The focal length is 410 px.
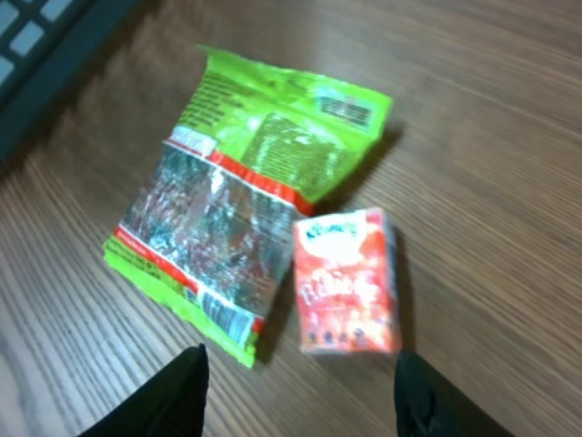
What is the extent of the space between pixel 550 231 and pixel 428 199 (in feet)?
0.21

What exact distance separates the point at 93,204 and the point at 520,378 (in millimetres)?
310

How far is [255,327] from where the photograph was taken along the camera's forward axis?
0.756 feet

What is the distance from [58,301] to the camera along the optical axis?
0.31m

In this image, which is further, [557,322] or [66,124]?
[66,124]

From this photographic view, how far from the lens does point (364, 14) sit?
0.29m

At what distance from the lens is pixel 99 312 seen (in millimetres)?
291

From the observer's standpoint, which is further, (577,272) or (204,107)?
(204,107)

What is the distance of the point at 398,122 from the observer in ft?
0.84

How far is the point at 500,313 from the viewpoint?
20.8 centimetres

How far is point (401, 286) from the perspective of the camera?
228 millimetres

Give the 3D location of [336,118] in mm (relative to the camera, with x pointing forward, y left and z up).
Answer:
(246, -28, 61)

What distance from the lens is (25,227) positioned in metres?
0.34

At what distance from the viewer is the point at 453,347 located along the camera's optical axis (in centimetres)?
21.0

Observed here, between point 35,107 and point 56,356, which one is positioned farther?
point 35,107

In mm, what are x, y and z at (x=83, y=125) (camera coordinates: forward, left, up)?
(350, 178, 79)

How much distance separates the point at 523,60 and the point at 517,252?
118 millimetres

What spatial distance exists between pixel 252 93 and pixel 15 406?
0.28 m

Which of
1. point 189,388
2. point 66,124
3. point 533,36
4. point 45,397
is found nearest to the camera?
point 189,388

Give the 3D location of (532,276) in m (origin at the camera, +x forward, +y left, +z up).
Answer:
(0.207, -0.126, -0.030)

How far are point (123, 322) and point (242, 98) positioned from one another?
17.3 cm

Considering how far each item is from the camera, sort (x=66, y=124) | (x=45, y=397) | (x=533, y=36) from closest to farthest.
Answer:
(x=533, y=36), (x=45, y=397), (x=66, y=124)

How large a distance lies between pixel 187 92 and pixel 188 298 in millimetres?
167
